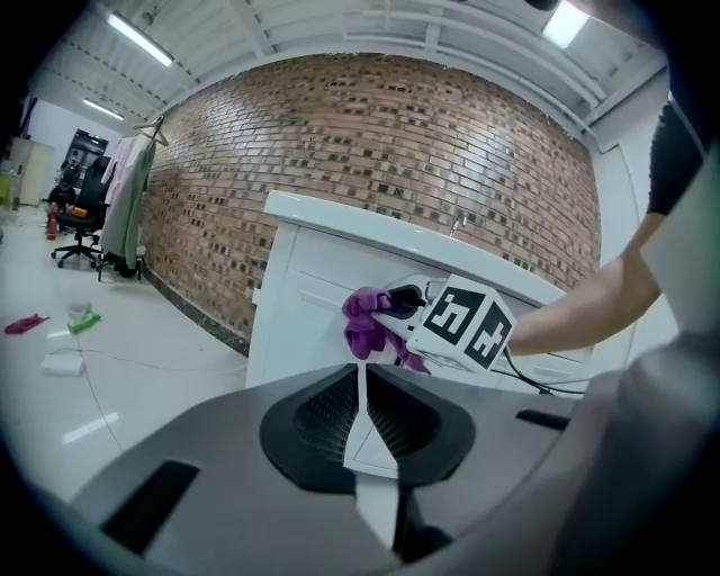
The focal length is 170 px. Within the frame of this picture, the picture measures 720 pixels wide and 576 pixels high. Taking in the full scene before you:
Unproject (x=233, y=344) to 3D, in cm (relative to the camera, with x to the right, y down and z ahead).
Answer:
(-78.6, 38.4, 87.3)

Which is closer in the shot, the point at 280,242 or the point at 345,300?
the point at 345,300

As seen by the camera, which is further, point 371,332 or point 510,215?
point 510,215

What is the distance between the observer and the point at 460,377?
30.6 cm

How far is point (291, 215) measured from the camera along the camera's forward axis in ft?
0.934

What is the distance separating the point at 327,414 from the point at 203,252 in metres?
1.372

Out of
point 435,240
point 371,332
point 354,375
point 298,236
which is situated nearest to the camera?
point 354,375

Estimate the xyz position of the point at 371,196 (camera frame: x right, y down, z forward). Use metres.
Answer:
(0.053, -0.418, 0.767)

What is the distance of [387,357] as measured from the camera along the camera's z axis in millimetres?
321

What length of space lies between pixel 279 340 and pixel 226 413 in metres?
0.338

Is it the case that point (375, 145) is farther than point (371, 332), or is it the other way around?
point (375, 145)

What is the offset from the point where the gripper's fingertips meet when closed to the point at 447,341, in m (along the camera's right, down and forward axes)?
(0.065, -0.003, 0.022)

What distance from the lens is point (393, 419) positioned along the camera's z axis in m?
0.078

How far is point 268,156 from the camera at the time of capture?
82.0 centimetres

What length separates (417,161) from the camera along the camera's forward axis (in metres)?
0.732

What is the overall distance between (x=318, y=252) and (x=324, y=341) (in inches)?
7.17

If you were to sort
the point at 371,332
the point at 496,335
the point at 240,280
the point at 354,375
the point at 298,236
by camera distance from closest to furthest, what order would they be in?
the point at 354,375 → the point at 496,335 → the point at 371,332 → the point at 298,236 → the point at 240,280

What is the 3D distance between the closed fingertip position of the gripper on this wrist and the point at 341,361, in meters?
0.255

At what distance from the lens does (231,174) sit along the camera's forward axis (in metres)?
0.856

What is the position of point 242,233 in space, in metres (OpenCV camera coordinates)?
(-0.691, -0.289, 0.857)

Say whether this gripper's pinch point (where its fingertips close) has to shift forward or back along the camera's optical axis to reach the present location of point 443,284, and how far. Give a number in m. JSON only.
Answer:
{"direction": "forward", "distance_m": 0.075}

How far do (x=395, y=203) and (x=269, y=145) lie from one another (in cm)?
88.2

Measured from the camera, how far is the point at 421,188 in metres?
0.738

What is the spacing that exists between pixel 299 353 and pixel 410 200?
0.773m

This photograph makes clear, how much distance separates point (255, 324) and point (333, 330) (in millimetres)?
187

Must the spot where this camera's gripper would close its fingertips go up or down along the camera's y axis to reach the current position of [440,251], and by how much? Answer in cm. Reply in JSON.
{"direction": "up", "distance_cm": 10.5}

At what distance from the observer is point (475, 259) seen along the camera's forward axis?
25.5 centimetres
